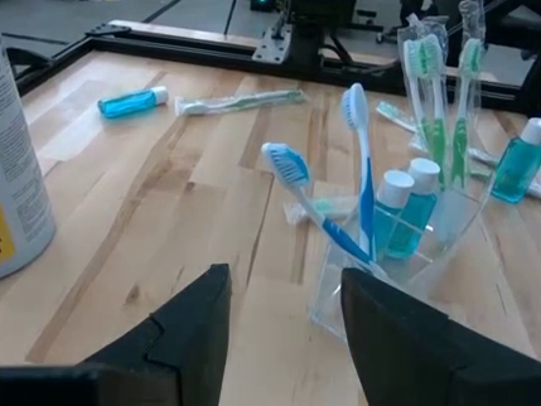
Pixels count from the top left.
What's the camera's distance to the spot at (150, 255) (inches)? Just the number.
13.5
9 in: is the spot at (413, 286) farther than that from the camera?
yep
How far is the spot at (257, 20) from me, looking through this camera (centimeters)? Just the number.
380.2
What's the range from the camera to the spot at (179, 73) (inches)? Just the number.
25.6
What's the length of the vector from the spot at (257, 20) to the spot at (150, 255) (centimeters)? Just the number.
386.7
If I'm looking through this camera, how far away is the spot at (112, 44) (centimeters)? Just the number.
69.1
